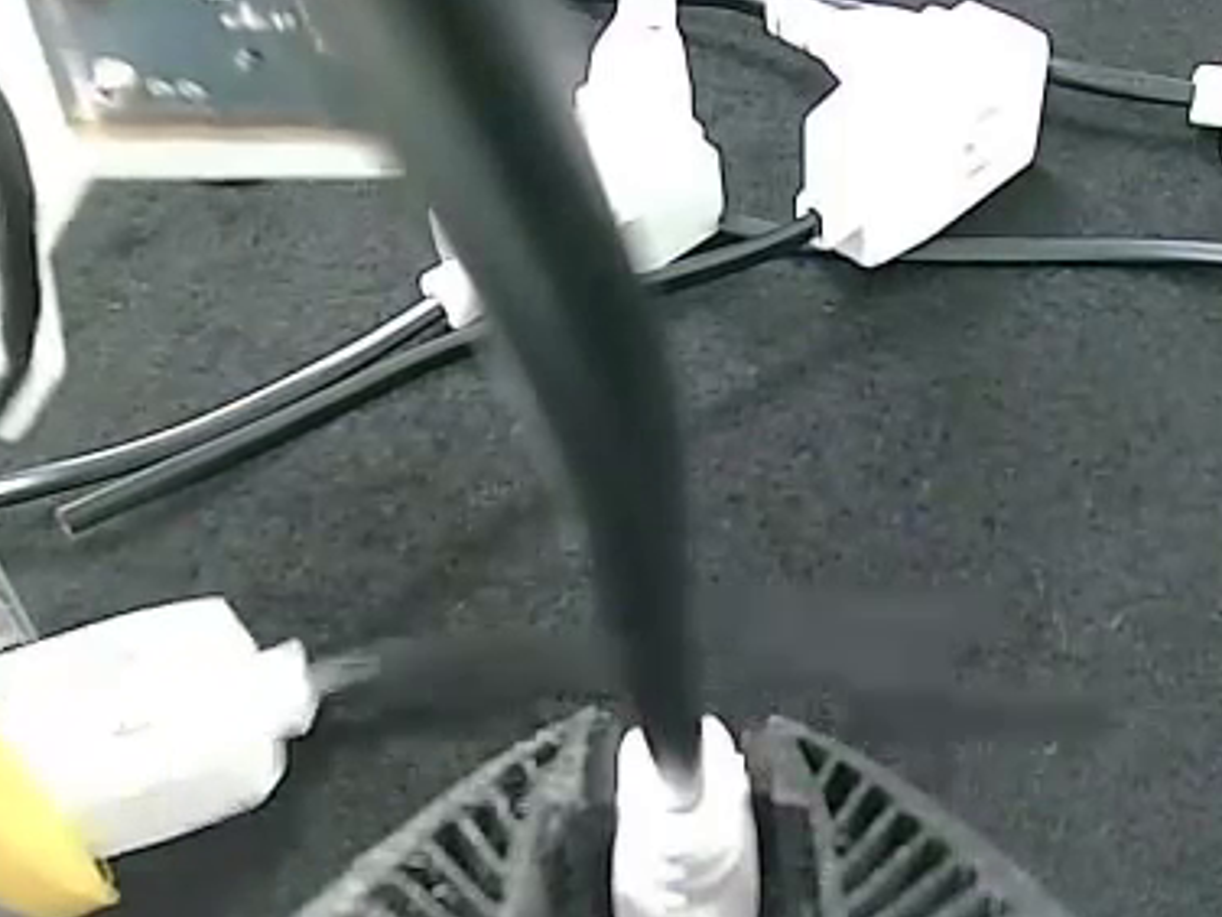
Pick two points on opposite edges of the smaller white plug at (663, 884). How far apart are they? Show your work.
Actual size ≈ 1.2 cm
Edges: (612, 884), (758, 884)
Apparent size = 758 − 612 = 146 px
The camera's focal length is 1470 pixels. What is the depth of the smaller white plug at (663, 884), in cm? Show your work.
Depth = focal length × actual size ÷ apparent size = 1470 × 1.2 ÷ 146 = 12.1 cm
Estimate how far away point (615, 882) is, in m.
0.120
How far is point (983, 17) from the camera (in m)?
0.268
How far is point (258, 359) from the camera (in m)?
0.267
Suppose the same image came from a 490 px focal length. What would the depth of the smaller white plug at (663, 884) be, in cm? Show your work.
Depth = focal length × actual size ÷ apparent size = 490 × 1.2 ÷ 146 = 4.0 cm
